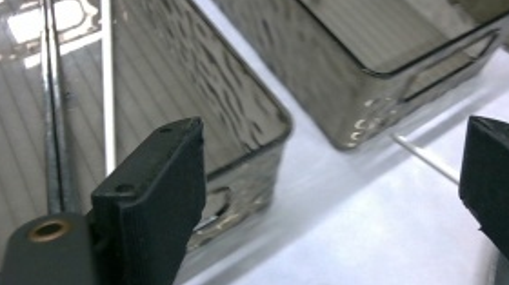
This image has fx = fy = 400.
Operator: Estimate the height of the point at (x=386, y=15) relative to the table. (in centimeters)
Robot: 0.0 centimetres
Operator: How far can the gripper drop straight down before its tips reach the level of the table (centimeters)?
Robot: 12.1 centimetres
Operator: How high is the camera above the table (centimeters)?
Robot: 21.6 centimetres
